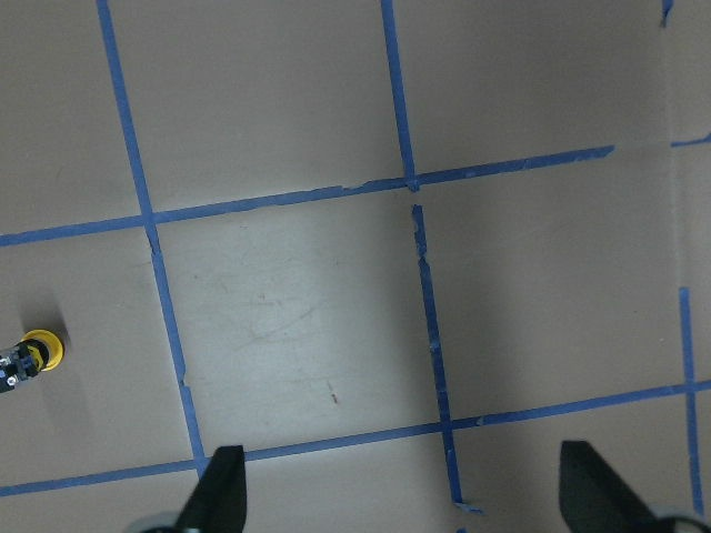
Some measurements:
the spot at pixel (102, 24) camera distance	39.1 cm
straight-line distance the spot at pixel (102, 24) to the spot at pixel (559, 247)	40.9 cm
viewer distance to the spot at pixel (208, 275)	43.4 cm
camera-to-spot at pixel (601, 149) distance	42.9 cm
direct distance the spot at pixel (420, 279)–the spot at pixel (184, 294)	20.1 cm
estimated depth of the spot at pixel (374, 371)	45.9 cm
